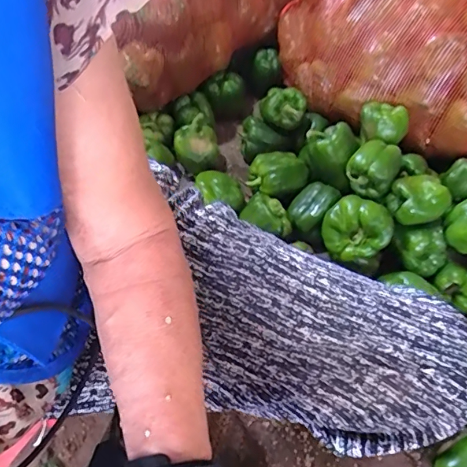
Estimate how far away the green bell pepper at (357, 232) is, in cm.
75.2
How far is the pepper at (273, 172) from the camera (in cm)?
87.5
